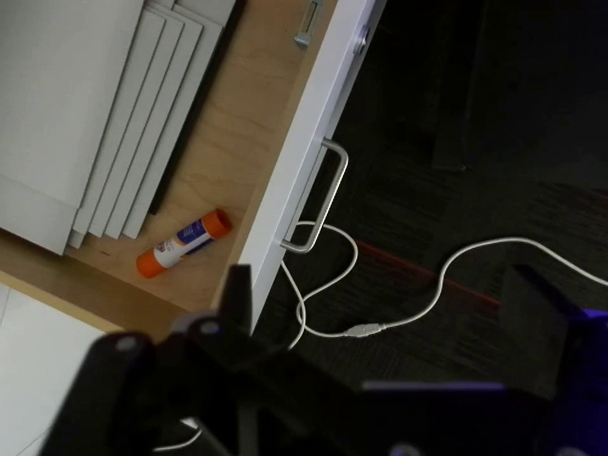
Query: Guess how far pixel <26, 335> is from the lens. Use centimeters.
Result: 58.2 cm
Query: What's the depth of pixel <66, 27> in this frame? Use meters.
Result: 0.438 m
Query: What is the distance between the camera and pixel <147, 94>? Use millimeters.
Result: 443 mm
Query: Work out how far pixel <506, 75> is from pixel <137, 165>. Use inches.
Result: 13.4 in
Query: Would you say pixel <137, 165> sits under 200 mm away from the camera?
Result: No
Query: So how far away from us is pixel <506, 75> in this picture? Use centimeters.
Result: 34.6 cm
